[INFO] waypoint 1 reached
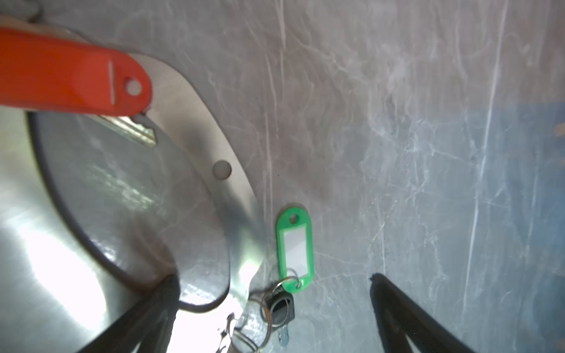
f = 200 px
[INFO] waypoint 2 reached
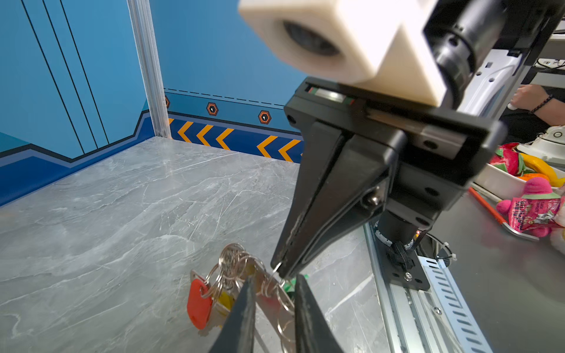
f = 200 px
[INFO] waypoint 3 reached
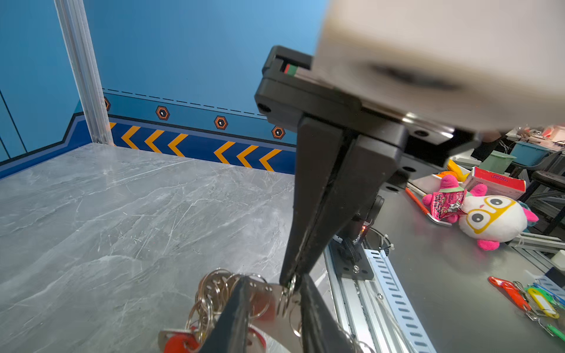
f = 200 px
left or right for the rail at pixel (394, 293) Right, judging by the image.
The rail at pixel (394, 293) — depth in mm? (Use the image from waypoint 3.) It's about 344 mm away.
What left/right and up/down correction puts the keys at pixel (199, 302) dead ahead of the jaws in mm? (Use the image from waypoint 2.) The move is 58 mm to the left and 65 mm down.
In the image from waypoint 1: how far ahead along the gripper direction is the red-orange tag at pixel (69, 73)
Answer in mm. 15 mm.
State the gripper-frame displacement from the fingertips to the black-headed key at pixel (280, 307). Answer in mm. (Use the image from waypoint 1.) Head 4 mm to the right, 34 mm down and 11 mm forward.
